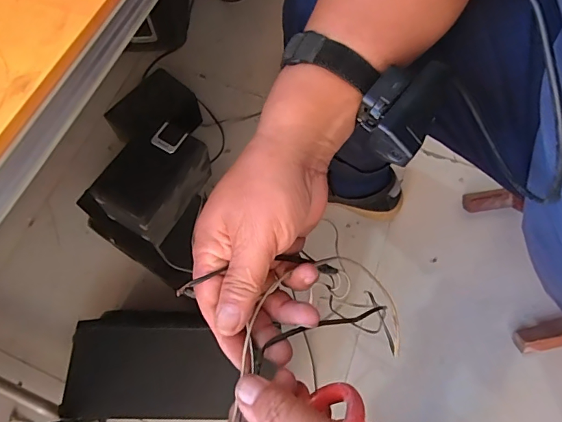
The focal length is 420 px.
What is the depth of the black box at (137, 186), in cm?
60.4
